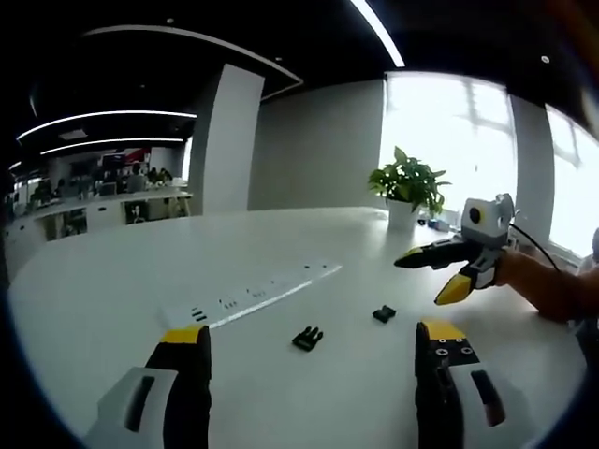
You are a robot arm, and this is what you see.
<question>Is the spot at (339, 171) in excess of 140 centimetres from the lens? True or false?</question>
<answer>True</answer>
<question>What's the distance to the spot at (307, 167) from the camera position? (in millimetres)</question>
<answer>It's 2805 millimetres away.</answer>
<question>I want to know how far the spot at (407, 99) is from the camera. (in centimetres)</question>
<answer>About 186.6 centimetres from the camera.</answer>
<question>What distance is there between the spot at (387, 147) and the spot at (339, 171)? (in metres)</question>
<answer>Straight line: 0.721 metres.</answer>
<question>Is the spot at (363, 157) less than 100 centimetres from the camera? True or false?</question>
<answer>False</answer>
